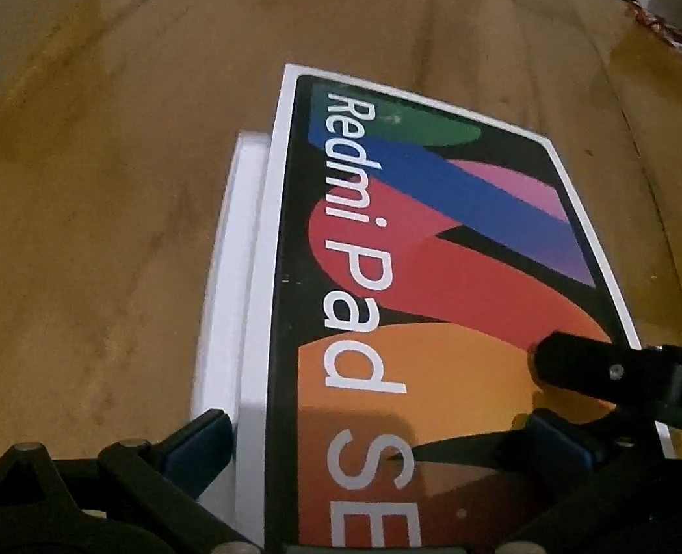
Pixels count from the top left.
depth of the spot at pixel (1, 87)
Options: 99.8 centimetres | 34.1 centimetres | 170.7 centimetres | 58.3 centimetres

34.1 centimetres

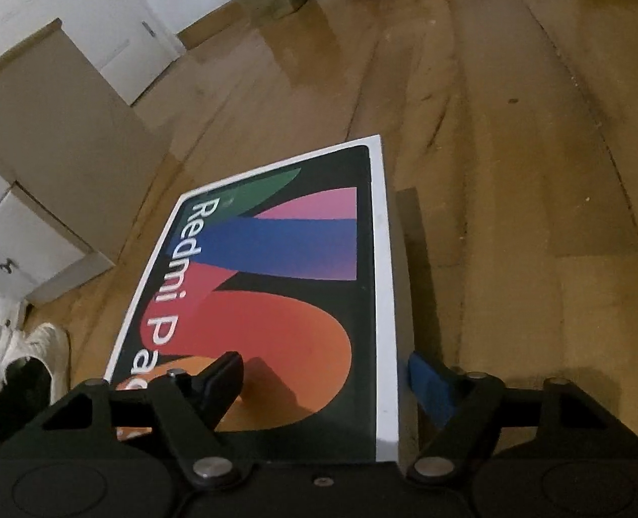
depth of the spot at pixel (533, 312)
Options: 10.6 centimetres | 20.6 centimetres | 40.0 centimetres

20.6 centimetres

